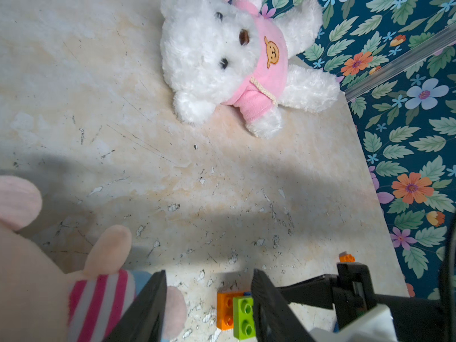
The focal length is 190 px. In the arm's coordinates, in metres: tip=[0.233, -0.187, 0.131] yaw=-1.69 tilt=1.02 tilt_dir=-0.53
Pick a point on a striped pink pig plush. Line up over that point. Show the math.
Striped pink pig plush: at (14, 299)
Going straight down, the gripper lands at: (145, 273)
Error right in the image ≈ -0.079 m
Error up in the image ≈ -0.006 m
Image right, in the arm's axes = (cos(yaw), sin(yaw)) = (cos(-1.69), sin(-1.69)) = (-0.119, -0.993)
Image up, in the arm's axes = (-sin(yaw), cos(yaw)) = (0.993, -0.119)
Move = error right · image right + error up · image up = -0.079 · (-0.119, -0.993) + (-0.006) · (0.993, -0.119) = (0.003, 0.079) m
Goal = tip + move = (0.233, -0.187) + (0.003, 0.079) = (0.236, -0.108) m
Length of the move = √(0.003² + 0.079²) = 0.079 m
Lined up before moving (within 0.02 m)? 0.079 ≥ 0.02, so no
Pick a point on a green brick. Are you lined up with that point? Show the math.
Green brick: at (242, 303)
Going straight down, the gripper lands at: (145, 273)
Error right in the image ≈ 0.100 m
Error up in the image ≈ -0.029 m
Image right, in the arm's axes = (cos(yaw), sin(yaw)) = (cos(-1.69), sin(-1.69)) = (-0.119, -0.993)
Image up, in the arm's axes = (-sin(yaw), cos(yaw)) = (0.993, -0.119)
Move = error right · image right + error up · image up = 0.100 · (-0.119, -0.993) + (-0.029) · (0.993, -0.119) = (-0.041, -0.096) m
Goal = tip + move = (0.233, -0.187) + (-0.041, -0.096) = (0.192, -0.283) m
Length of the move = √((-0.041)² + (-0.096)²) = 0.104 m
Lined up (within 0.02 m)? 0.104 ≥ 0.02, so no
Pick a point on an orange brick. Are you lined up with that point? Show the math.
Orange brick: at (225, 322)
Going straight down, the gripper lands at: (145, 273)
Error right in the image ≈ 0.092 m
Error up in the image ≈ -0.047 m
Image right, in the arm's axes = (cos(yaw), sin(yaw)) = (cos(-1.69), sin(-1.69)) = (-0.119, -0.993)
Image up, in the arm's axes = (-sin(yaw), cos(yaw)) = (0.993, -0.119)
Move = error right · image right + error up · image up = 0.092 · (-0.119, -0.993) + (-0.047) · (0.993, -0.119) = (-0.058, -0.086) m
Goal = tip + move = (0.233, -0.187) + (-0.058, -0.086) = (0.175, -0.273) m
Length of the move = √((-0.058)² + (-0.086)²) = 0.104 m
Lined up (within 0.02 m)? 0.104 ≥ 0.02, so no
